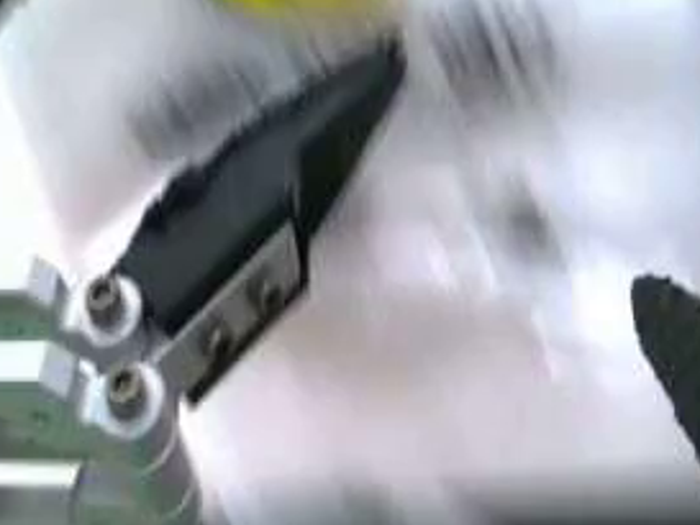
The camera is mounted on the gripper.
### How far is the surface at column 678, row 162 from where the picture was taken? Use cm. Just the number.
36.4

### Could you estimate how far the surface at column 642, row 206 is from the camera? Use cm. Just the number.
37.3

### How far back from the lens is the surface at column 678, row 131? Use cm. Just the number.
35.8

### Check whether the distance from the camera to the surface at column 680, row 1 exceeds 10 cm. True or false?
True

